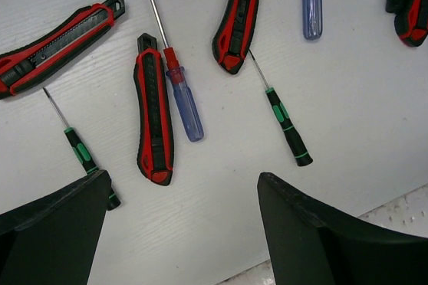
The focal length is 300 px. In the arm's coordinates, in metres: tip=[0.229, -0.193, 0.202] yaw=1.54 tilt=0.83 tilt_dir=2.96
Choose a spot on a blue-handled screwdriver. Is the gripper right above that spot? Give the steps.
Blue-handled screwdriver: at (186, 105)
Where the gripper would land: (162, 150)
Offset right in the picture ≈ 0.025 m
Offset up in the picture ≈ 0.048 m
Picture right, in the arm's axes = (cos(yaw), sin(yaw)) = (cos(1.54), sin(1.54)) = (0.031, 1.000)
Picture up, in the arm's axes = (-sin(yaw), cos(yaw)) = (-1.000, 0.031)
Move = offset right × picture right + offset up × picture up = 0.025 × (0.031, 1.000) + 0.048 × (-1.000, 0.031) = (-0.047, 0.026) m
Target = tip + move = (0.229, -0.193) + (-0.047, 0.026) = (0.182, -0.167) m
Length of the move = √((-0.047)² + 0.026²) = 0.054 m
Lined up (within 0.02 m)? 0.054 ≥ 0.02, so no
